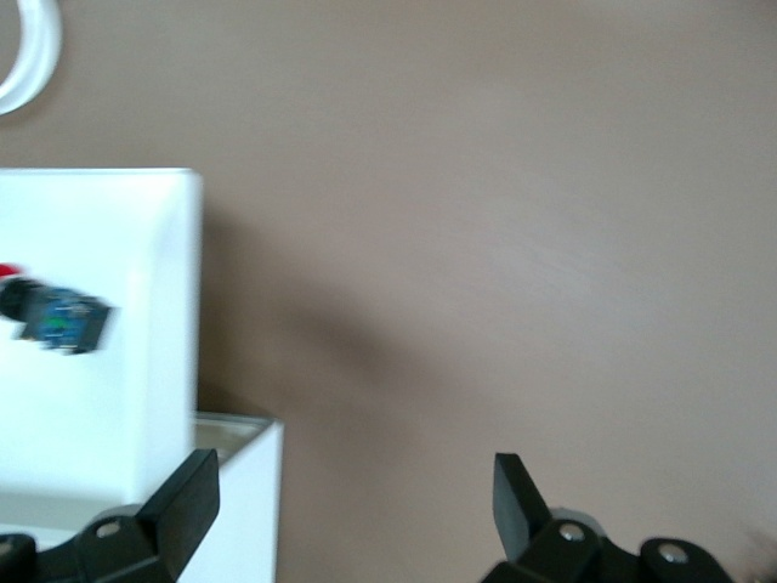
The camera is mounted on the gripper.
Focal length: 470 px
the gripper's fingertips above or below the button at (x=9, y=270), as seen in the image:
Below
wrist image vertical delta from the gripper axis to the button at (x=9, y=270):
Up 6 cm
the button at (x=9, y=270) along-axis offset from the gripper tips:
18 cm
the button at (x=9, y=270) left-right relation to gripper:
Left
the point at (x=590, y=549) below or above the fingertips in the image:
Below
